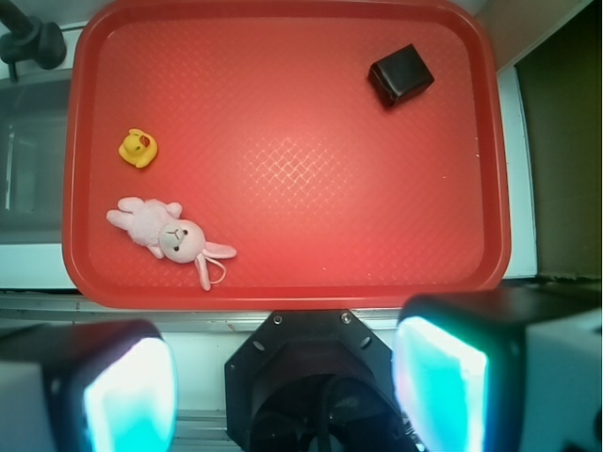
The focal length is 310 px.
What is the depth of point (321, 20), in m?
0.300
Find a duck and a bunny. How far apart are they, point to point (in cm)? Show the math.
Duck: at (138, 147), depth ≈ 26.8 cm
Bunny: at (168, 236), depth ≈ 25.1 cm
Offset across the image ≈ 8.5 cm
Depth offset = 26.8 - 25.1 = 1.7 cm
Distance = sqrt(offset across the image^2 + depth offset^2) = sqrt(8.5^2 + 1.7^2) = 8.7 cm
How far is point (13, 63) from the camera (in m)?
0.286
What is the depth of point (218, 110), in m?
0.292
